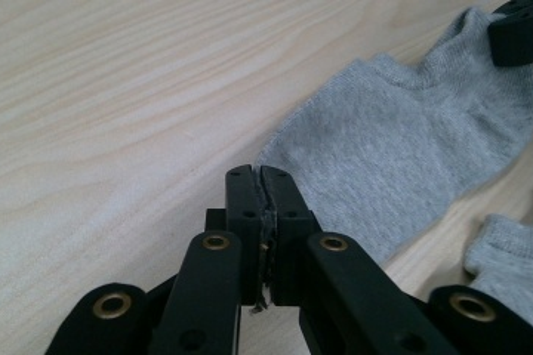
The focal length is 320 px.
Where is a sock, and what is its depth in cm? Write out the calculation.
Pixel: (404, 133)
Opposite edges: (354, 62), (458, 195)
Apparent size = √((458 − 354)² + (195 − 62)²) = 169 px
Actual size ≈ 7.7 cm
Depth = focal length × actual size / apparent size = 320 × 7.7 / 169 = 14.6 cm
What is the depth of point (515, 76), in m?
0.170
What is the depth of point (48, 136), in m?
0.140
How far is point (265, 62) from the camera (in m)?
0.179
